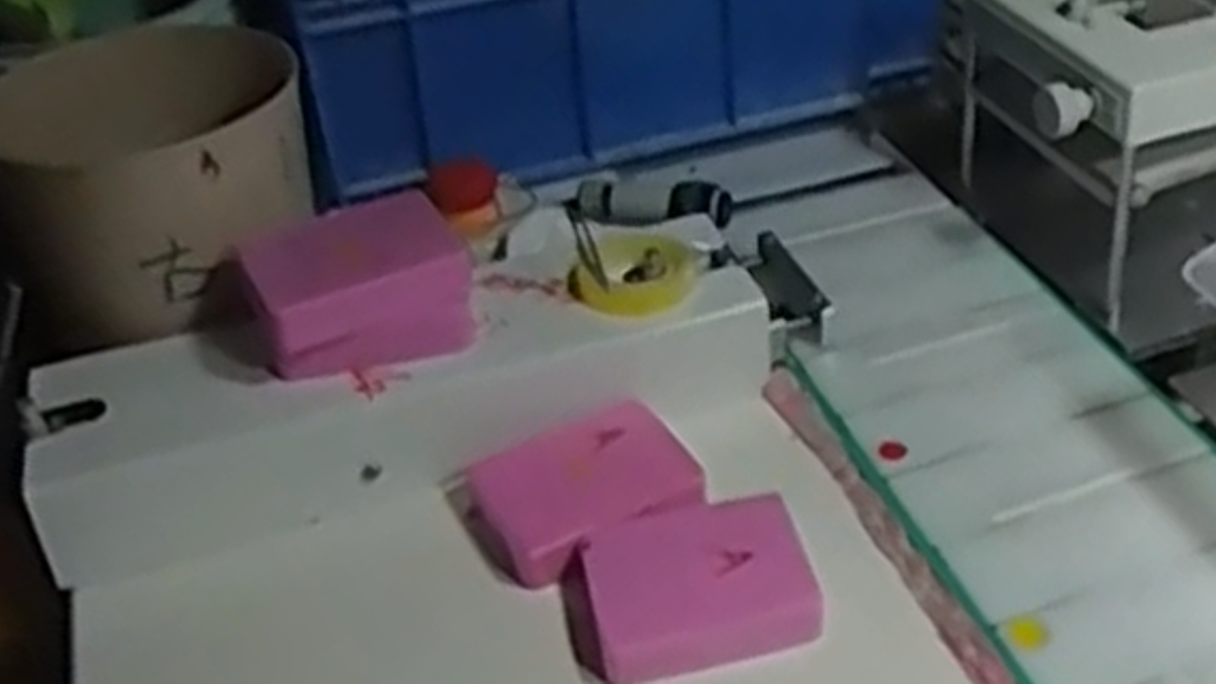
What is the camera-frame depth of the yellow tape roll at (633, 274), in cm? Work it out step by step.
Edge pixels: (568, 274), (699, 274)
Real size across the line of sight ~ 5.1 cm
Size in pixels = 699 - 568 = 131 px
Focal length ~ 1440 px
Distance from the camera = focal length * real size / size in pixels = 1440 * 5.1 / 131 = 56.1 cm
